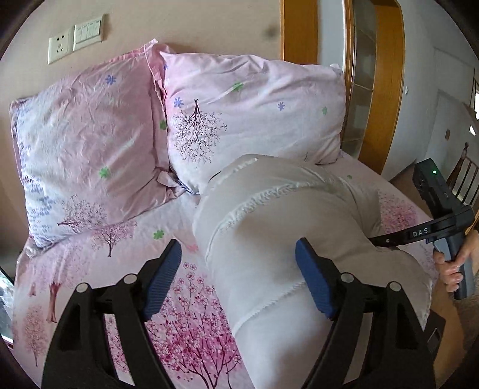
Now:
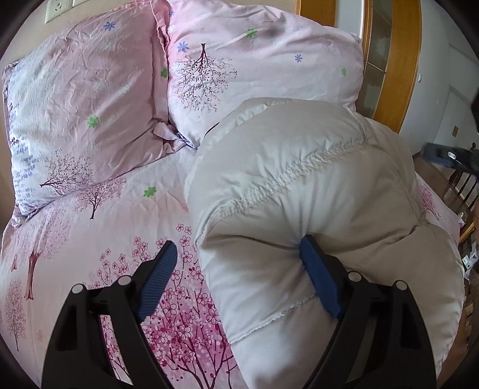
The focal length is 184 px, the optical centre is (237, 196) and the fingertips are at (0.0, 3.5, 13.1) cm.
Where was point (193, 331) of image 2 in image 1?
[200, 343]
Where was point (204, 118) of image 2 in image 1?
[200, 169]
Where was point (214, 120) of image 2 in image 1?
[209, 170]
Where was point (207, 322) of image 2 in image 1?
[210, 336]
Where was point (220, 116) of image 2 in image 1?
[214, 166]
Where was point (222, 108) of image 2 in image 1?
[215, 159]
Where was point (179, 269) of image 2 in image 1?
[187, 297]
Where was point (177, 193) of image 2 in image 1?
[181, 236]
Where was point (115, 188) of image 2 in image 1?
[127, 230]
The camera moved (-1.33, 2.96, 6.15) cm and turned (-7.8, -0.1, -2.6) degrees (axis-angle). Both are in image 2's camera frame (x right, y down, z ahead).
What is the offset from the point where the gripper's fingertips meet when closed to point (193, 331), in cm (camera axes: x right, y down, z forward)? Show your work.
Match in image 1: (200, 343)
Lens distortion: too large to triangulate
Depth by eye ~ 14.2 cm
Right of the camera ~ -4.4 cm
Down from the camera ~ 13.3 cm
Offset = (right, down, depth) - fingertips = (-4.4, 13.3, 14.2) - (0.0, 3.5, 13.1) = (-4.4, 9.8, 1.1) cm
Between the fingers? no
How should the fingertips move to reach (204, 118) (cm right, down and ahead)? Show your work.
Match in image 1: (200, 169)
Lens distortion: too large to triangulate
Depth by eye ~ 31.7 cm
Right of the camera ~ -6.3 cm
Down from the camera ~ -14.5 cm
Offset = (right, down, depth) - fingertips = (-6.3, -14.5, 31.7) - (0.0, 3.5, 13.1) = (-6.3, -18.0, 18.6) cm
Between the fingers? no
